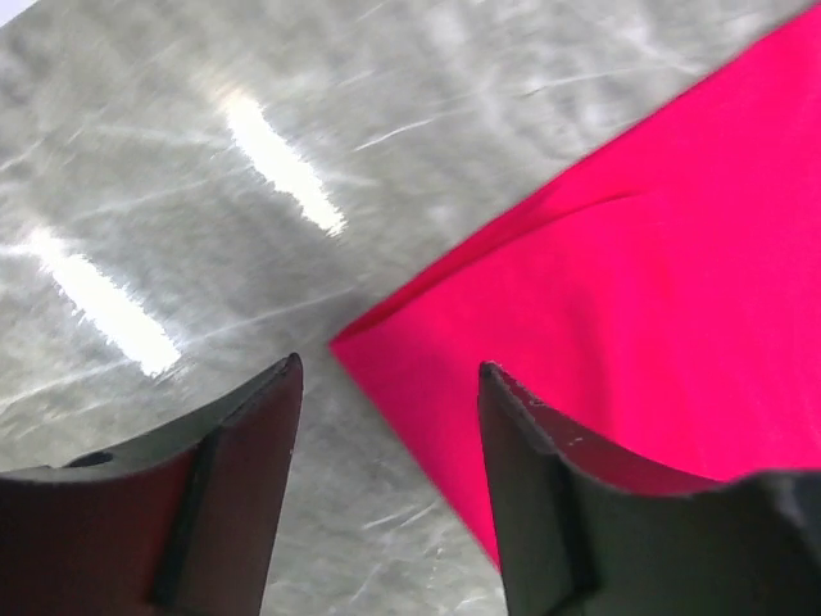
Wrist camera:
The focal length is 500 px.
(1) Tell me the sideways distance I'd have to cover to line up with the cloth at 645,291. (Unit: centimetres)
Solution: 11.3 centimeters right.
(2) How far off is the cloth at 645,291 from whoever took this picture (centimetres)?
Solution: 22.8 centimeters.
